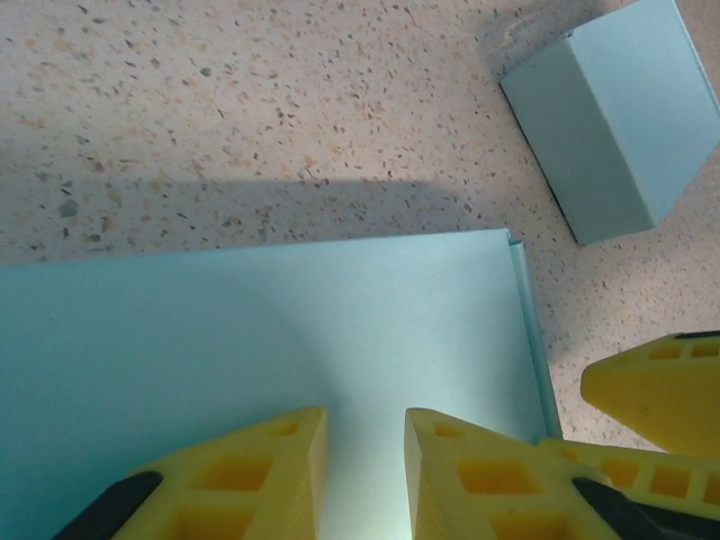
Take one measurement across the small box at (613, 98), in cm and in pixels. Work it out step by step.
Real span ~ 10.2 cm
Edge pixels: (579, 27), (669, 212)
Span in pixels = sqrt((669 - 579)**2 + (212 - 27)**2) = 206 px
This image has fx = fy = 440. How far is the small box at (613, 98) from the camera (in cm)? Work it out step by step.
Distance from the camera = focal length * real span / span in pixels = 440 * 10.2 / 206 = 21.8 cm
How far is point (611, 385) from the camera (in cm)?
16.2
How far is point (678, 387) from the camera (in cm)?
14.7
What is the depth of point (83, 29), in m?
0.127
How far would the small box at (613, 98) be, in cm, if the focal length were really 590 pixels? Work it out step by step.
Distance from the camera = focal length * real span / span in pixels = 590 * 10.2 / 206 = 29.2 cm
